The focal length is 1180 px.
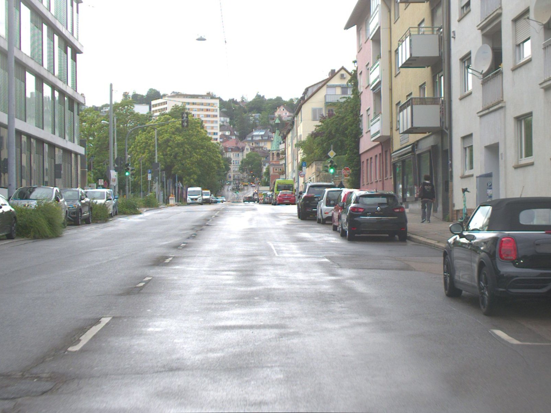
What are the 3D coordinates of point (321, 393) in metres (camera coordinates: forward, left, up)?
(8.75, -0.34, -1.37)

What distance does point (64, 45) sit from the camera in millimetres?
72957

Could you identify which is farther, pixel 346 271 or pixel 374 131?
pixel 374 131

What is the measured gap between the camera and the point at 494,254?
14170 mm

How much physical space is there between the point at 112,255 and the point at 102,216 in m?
27.4

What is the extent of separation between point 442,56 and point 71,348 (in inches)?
1418

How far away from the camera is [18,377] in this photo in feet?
30.7

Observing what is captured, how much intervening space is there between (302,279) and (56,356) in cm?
858

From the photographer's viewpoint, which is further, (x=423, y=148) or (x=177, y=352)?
(x=423, y=148)

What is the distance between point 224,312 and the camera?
46.5 feet

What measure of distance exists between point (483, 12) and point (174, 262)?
19850mm

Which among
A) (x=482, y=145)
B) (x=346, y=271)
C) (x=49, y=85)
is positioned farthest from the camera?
(x=49, y=85)

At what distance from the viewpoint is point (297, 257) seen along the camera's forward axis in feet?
80.3

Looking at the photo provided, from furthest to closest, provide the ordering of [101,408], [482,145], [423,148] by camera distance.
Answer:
[423,148] → [482,145] → [101,408]

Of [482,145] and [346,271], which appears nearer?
[346,271]

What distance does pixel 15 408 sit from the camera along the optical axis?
7.96 meters

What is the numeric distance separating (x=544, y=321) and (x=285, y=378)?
5286mm

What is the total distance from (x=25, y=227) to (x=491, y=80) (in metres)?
15.5

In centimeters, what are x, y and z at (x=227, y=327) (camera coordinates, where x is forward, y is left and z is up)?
(1262, 52, -129)

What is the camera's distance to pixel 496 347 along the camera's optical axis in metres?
11.4

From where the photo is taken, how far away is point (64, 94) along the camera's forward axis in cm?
7303

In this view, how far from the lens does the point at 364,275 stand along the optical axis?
19.6 metres

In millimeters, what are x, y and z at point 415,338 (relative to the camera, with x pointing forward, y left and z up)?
(11869, -1405, -1321)
